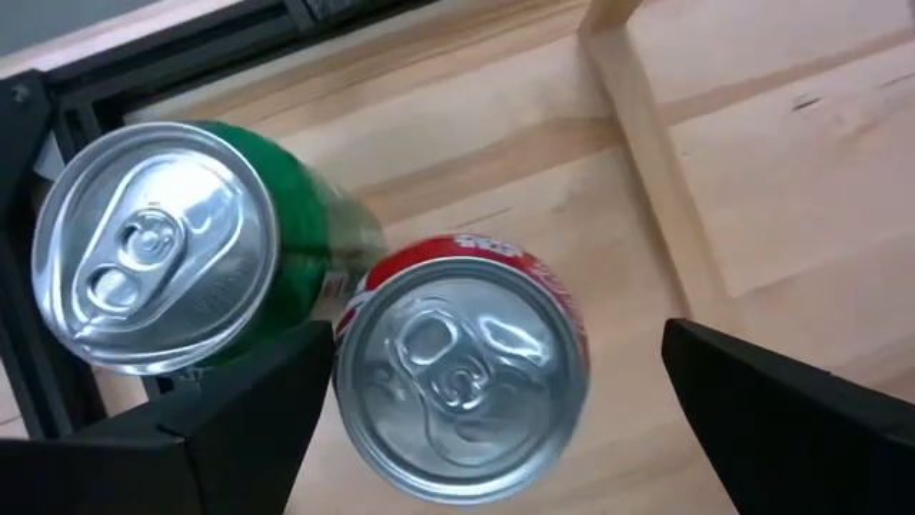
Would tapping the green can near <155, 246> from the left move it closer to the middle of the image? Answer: yes
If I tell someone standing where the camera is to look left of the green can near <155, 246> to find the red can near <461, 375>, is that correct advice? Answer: no
